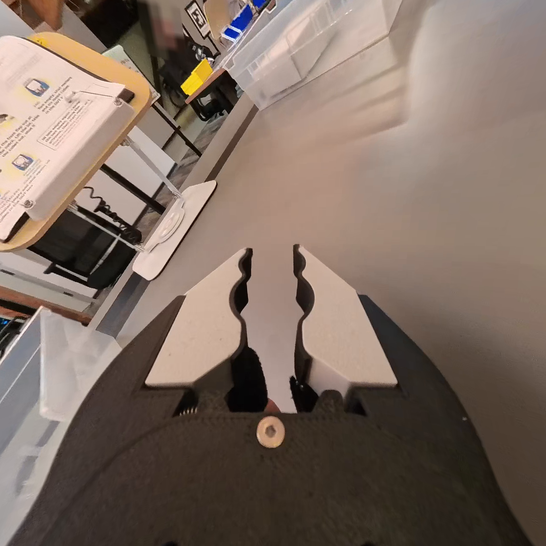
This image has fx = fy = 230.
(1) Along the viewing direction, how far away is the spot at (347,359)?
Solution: 0.069m
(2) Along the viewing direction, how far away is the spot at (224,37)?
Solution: 2.130m
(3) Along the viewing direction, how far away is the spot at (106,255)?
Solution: 1.924m
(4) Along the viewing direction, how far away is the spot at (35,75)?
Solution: 0.357m
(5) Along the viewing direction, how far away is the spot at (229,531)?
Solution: 0.037m
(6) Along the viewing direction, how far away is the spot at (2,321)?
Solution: 3.205m
